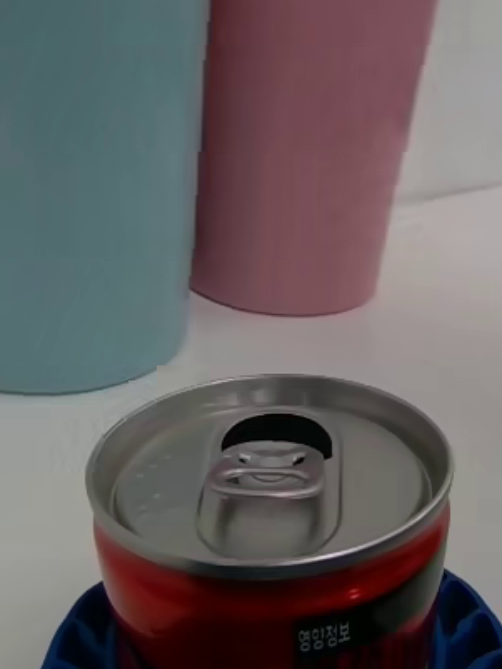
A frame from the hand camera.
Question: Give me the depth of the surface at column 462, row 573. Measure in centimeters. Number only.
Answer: 23.9

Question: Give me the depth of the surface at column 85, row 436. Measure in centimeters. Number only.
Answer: 30.3

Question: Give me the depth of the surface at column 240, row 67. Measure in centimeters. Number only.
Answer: 35.7

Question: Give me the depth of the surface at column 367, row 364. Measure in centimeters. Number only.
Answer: 38.2

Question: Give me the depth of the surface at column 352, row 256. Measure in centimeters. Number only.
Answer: 42.2

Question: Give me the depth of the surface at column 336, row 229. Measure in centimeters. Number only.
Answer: 40.4

